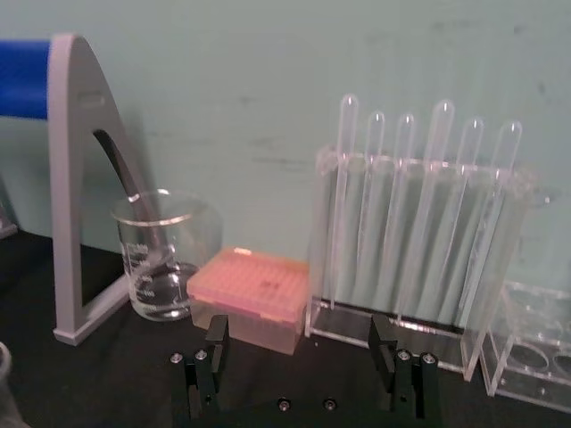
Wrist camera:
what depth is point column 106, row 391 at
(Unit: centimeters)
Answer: 29.2 cm
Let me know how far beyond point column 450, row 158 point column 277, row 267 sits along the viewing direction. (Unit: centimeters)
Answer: 6.7 cm
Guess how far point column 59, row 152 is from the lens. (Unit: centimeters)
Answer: 30.4 cm
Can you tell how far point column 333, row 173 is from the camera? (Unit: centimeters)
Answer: 34.6 cm
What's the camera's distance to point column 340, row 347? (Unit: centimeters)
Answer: 34.4 cm
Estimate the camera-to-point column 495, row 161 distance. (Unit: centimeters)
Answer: 30.1 cm
